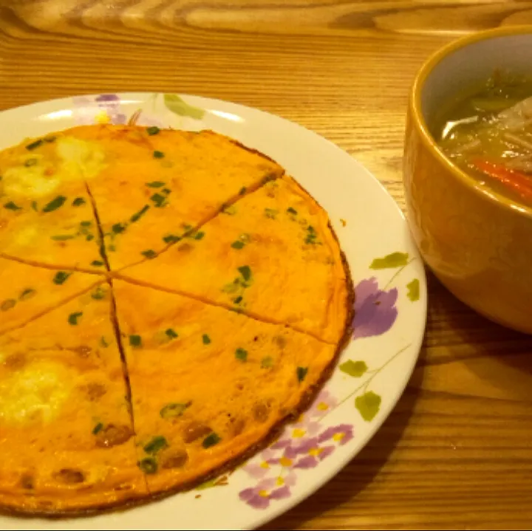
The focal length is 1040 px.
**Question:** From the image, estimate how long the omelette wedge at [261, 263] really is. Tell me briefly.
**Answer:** I'd say 10.0 centimetres.

